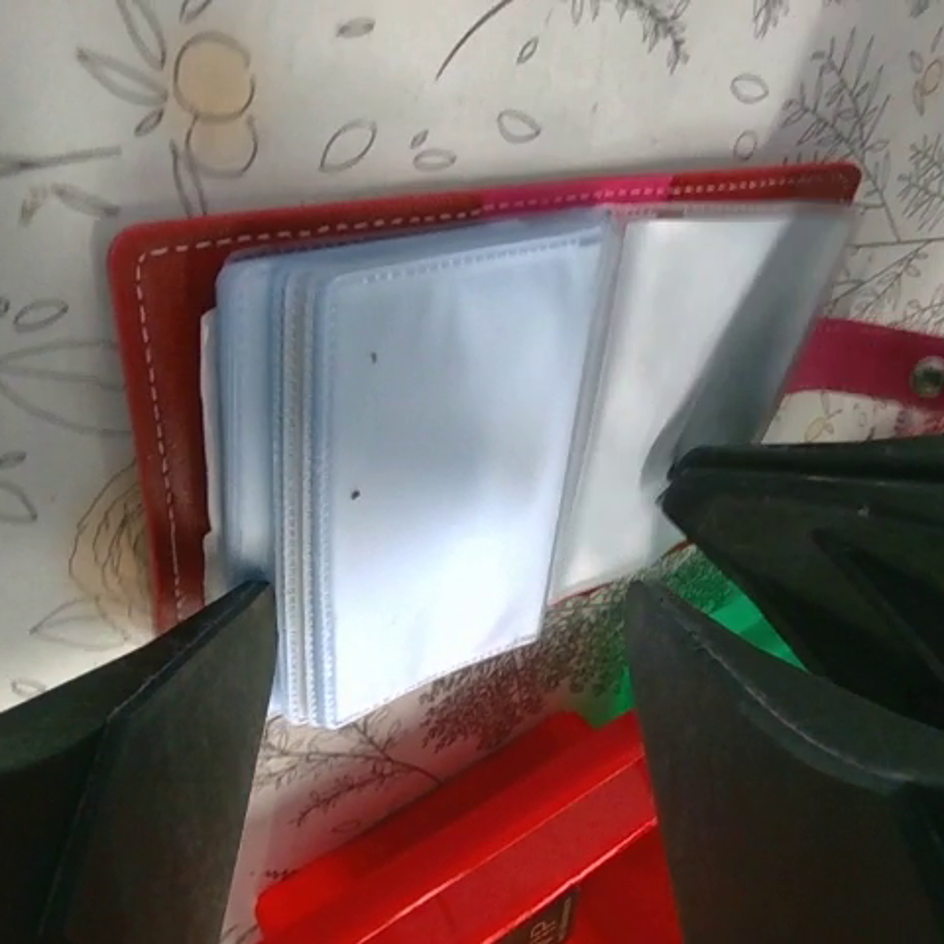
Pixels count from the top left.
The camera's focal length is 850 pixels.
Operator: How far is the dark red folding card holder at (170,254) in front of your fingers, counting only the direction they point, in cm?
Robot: 1.5
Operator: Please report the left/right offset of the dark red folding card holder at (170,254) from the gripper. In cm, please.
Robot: left 3.8
